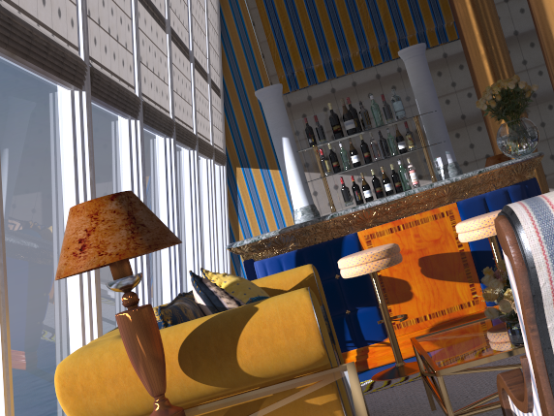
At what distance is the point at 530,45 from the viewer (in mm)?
12303

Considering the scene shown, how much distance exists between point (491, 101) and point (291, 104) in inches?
258

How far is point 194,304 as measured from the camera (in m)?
3.76

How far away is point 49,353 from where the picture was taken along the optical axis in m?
22.1

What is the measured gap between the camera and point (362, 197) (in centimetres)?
713

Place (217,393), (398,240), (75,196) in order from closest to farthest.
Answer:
(217,393), (75,196), (398,240)

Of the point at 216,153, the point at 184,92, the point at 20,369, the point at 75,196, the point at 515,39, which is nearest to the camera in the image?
the point at 75,196

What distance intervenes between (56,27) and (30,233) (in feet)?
61.0

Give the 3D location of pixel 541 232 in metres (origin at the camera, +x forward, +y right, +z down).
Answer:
(1.69, 0.51, 0.05)

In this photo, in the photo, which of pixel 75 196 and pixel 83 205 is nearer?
pixel 83 205

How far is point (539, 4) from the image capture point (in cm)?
616

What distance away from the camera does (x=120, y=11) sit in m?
6.06

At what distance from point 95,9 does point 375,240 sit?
2331mm

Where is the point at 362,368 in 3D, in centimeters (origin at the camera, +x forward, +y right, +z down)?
(570, 57, 107)

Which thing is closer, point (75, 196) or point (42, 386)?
point (75, 196)

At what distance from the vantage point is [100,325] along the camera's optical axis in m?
4.95

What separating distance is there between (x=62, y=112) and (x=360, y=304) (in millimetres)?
2442

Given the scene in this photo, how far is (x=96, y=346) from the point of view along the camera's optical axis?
3.13 metres

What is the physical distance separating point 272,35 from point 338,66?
1.03m

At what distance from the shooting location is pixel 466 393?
14.2ft

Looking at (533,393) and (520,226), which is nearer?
(520,226)

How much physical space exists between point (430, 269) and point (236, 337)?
9.95ft

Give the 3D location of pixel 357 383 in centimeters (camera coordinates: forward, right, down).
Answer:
(259, 24, 53)
